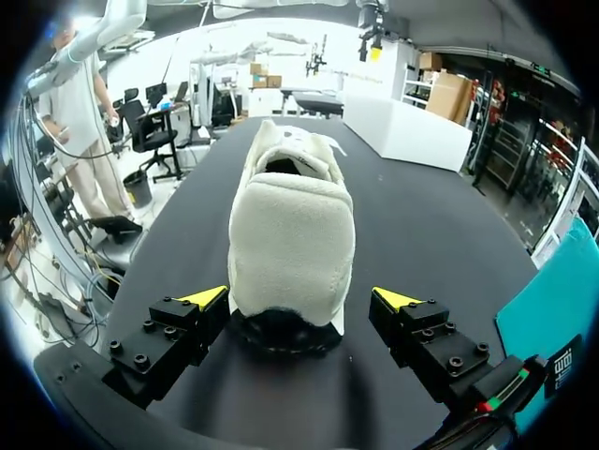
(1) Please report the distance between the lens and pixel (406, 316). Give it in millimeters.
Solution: Pixel (406, 316) sits about 64 millimeters away.
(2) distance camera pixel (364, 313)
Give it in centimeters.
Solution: Pixel (364, 313) sits about 14.7 centimeters away.
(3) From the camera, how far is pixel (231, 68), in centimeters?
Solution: Somewhere near 306.8 centimeters.
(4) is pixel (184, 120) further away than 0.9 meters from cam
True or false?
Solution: True
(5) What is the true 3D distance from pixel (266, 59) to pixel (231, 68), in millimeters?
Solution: approx 767 millimeters
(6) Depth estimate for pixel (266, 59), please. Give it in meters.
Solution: Its depth is about 2.964 meters.
